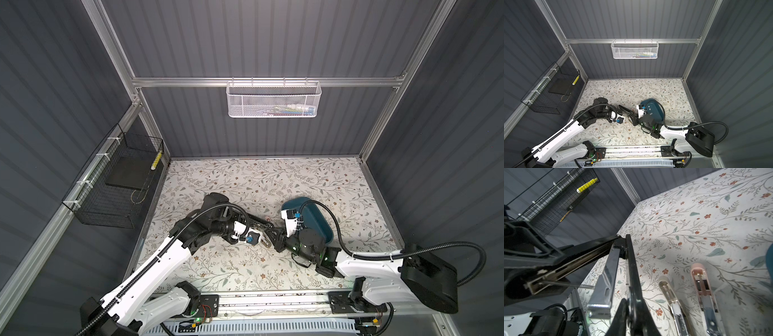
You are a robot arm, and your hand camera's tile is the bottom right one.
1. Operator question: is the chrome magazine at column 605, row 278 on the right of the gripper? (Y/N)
N
